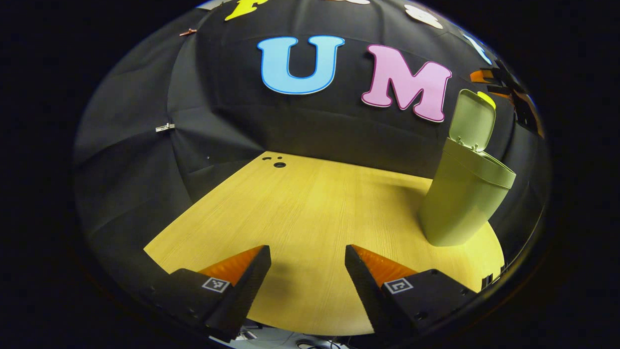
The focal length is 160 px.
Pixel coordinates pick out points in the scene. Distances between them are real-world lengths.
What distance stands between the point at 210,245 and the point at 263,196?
243mm

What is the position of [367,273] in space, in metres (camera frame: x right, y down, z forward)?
(0.043, 0.084, 0.092)

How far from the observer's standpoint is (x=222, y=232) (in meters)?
0.32

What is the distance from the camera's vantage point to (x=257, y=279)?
10.2 centimetres

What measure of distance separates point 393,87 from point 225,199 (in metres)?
0.73

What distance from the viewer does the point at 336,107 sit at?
0.56m

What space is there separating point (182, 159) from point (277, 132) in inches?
18.89

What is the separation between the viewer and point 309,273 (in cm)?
25.8

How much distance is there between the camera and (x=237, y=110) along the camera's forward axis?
2.032 ft

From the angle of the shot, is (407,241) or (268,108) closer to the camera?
(407,241)

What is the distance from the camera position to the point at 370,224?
1.318 feet

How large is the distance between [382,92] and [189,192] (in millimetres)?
996

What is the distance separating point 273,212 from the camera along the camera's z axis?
0.42 meters

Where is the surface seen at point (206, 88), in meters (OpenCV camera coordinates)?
(-0.467, -0.450, 0.508)

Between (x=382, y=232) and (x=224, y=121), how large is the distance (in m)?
0.81

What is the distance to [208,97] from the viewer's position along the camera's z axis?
0.55 meters

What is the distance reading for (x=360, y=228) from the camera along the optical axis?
0.39 meters

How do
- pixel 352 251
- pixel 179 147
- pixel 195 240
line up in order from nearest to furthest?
pixel 352 251
pixel 195 240
pixel 179 147

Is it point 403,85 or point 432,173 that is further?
point 432,173

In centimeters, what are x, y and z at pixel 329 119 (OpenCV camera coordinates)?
(7.7, -24.9, 59.9)

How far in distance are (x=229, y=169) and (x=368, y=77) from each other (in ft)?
2.68

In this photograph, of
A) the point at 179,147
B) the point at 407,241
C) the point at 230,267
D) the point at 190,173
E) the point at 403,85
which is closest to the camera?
the point at 230,267

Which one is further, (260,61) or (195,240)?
(260,61)
